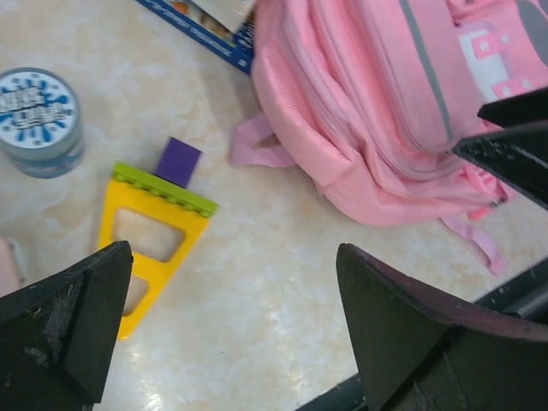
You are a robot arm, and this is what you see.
The approach-axis offset between the TCP and the grey strip near [413, 23] is 282 mm.
For the fingers to line up with the grey strip near [413, 23], the hand should shift 175 mm to the right.
